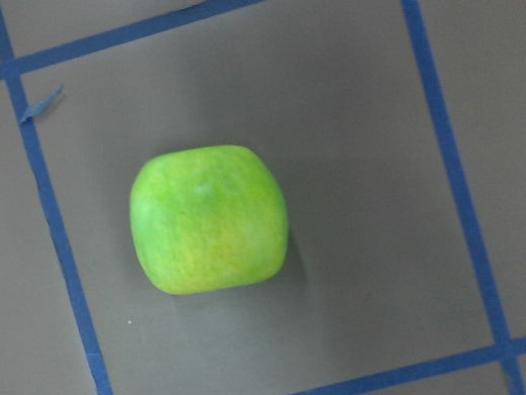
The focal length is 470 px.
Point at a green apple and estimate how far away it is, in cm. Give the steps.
Pixel: (208, 206)
Edges: (132, 231), (285, 206)
Apparent size = √((285 - 132)² + (231 - 206)²) = 155 px
Actual size ≈ 8.1 cm
Depth = focal length × actual size / apparent size = 470 × 8.1 / 155 = 24.6 cm
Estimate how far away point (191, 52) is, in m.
0.269
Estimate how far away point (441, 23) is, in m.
0.260
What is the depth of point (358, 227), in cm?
26.7
